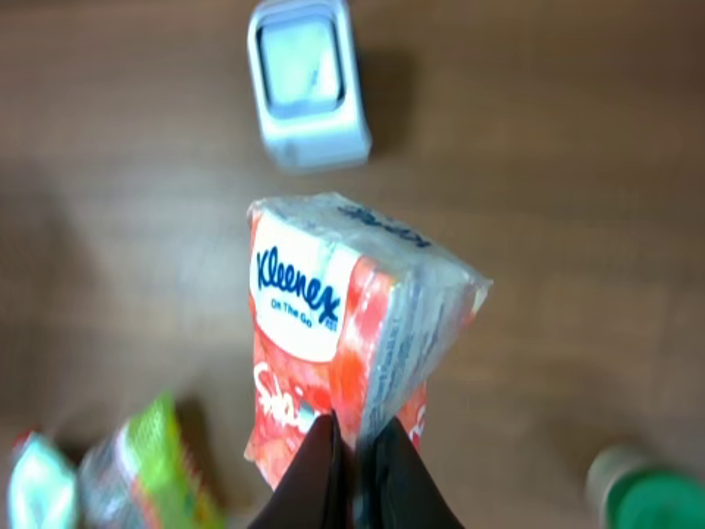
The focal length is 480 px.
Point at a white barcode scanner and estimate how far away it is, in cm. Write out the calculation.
Position in the image: (300, 41)
Edge pixels: (254, 92), (357, 75)
Span in pixels = √((357 - 254)² + (92 - 75)²) = 104 px
Actual span ≈ 9.1 cm
Depth = focal length × actual span / span in pixels = 480 × 9.1 / 104 = 42.0 cm
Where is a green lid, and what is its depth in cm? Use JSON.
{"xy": [660, 500], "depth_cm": 30.8}
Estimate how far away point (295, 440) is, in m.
0.11
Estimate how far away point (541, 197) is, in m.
0.41
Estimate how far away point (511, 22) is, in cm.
43.8
